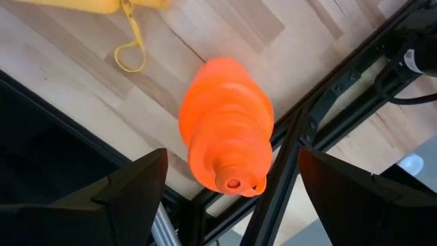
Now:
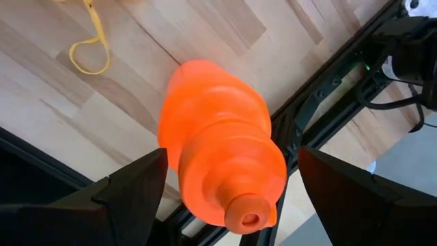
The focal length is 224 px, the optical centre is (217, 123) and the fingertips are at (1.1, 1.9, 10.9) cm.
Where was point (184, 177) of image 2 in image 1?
[191, 152]
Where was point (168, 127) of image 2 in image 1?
[186, 116]
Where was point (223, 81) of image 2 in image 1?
[233, 79]
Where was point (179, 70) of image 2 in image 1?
[203, 67]
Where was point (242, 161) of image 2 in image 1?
[233, 141]
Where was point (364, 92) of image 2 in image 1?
[386, 86]
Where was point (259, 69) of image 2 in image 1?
[277, 65]
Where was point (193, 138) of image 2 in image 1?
[200, 124]
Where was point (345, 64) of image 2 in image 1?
[365, 59]
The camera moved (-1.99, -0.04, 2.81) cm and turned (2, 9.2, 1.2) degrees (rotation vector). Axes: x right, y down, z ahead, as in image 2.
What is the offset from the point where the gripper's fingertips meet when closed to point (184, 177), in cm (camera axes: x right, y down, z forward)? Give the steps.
Same point in image 1: (191, 152)
Lens distortion: small
Without the rotation = (191, 152) rotated by (-2, -9.2, -1.2) degrees = (154, 162)
Shift in x = 154 - 184 = -30 px
Pixels from centre = 154 - 217 = -63 px
Depth = (focal length * move right - pixels from centre * move ahead) / shift = (224 * (-1.99) - (-63) * 2.81) / (-30) = (-445.76 - (-177.03)) / (-30) = -268.73 / (-30) = 9.0 cm
Right of the camera = (x - centre x) * depth / focal length = (184 - 217) * 9.0 / 224 = -1.3 cm
Down from the camera = (y - centre y) * depth / focal length = (177 - 123) * 9.0 / 224 = 2.2 cm
From the fingertips = (right, down, depth) - fingertips = (-1.3, 2.2, 9.0) - (1.1, 1.9, 10.9) = (-2.4, 0.3, -1.9) cm
Would closing now pinch that exact spot? maybe
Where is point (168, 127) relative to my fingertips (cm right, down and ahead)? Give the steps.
Same point in image 1: (186, 116)
Lens distortion: small
Without the rotation = (186, 116) rotated by (-2, -9.2, -1.2) degrees = (148, 125)
Shift in x = 148 - 168 = -20 px
Pixels from centre = 148 - 217 = -69 px
Depth = (focal length * move right - pixels from centre * move ahead) / shift = (224 * (-1.99) - (-69) * 2.81) / (-20) = (-445.76 - (-193.89)) / (-20) = -251.87 / (-20) = 12.6 cm
Right of the camera = (x - centre x) * depth / focal length = (168 - 217) * 12.6 / 224 = -2.8 cm
Down from the camera = (y - centre y) * depth / focal length = (127 - 123) * 12.6 / 224 = 0.2 cm
From the fingertips = (right, down, depth) - fingertips = (-2.8, 0.2, 12.6) - (1.1, 1.9, 10.9) = (-3.9, -1.7, 1.7) cm
Would closing now pinch that exact spot? no
